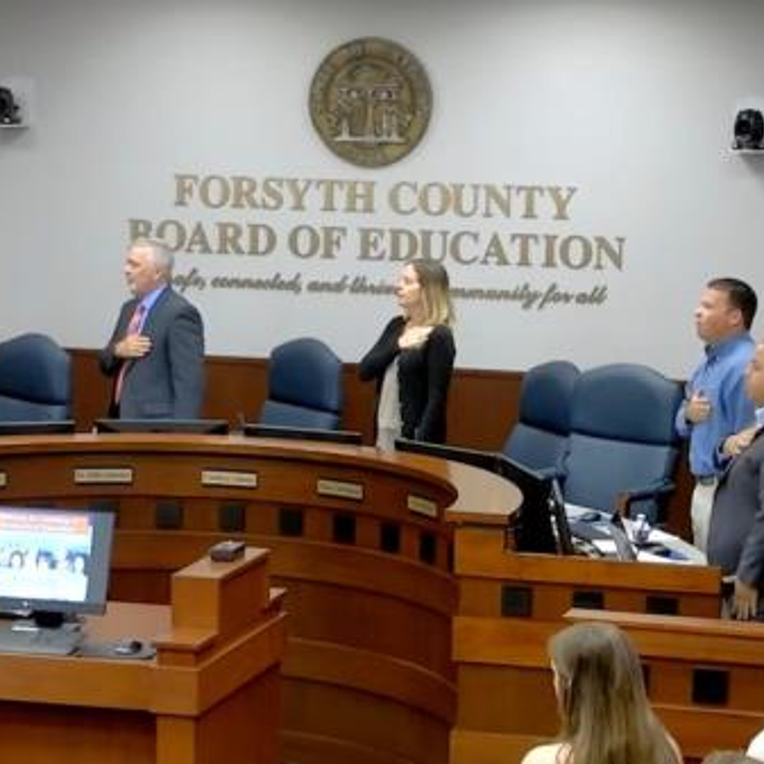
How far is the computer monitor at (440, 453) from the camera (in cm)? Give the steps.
Endpoints: (396, 442), (495, 462)
True span ≈ 35.0 cm
Span in pixels = √((495 − 396)² + (462 − 442)²) = 101 px
Focal length ≈ 2380 px
Distance = focal length × true span / span in pixels = 2380 × 35.0 / 101 = 824.8 cm
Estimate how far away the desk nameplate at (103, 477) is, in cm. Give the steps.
Endpoints: (73, 476), (133, 476)
True span ≈ 22.0 cm
Span in pixels = 133 − 73 = 60 px
Distance = focal length × true span / span in pixels = 2380 × 22.0 / 60 = 872.7 cm
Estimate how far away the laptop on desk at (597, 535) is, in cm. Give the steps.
Endpoints: (566, 506), (636, 559)
True span ≈ 29.6 cm
Span in pixels = √((636 − 566)² + (559 − 506)²) = 88 px
Distance = focal length × true span / span in pixels = 2380 × 29.6 / 88 = 800.5 cm
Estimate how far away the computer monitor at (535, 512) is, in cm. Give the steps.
Endpoints: (501, 454), (571, 553)
True span ≈ 37.1 cm
Span in pixels = √((571 − 501)² + (553 − 454)²) = 121 px
Distance = focal length × true span / span in pixels = 2380 × 37.1 / 121 = 729.7 cm
